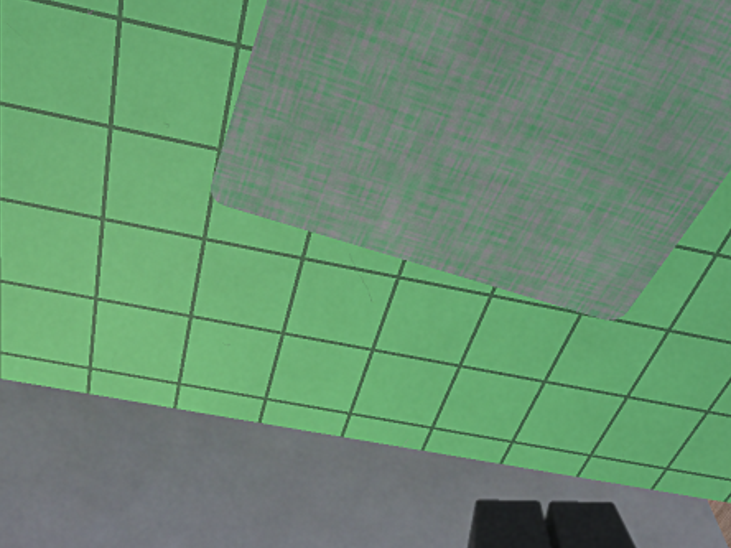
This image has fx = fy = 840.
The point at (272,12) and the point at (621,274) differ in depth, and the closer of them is the point at (272,12).
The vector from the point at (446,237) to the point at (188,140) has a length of 13 centimeters.
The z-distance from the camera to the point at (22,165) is 39 centimeters.
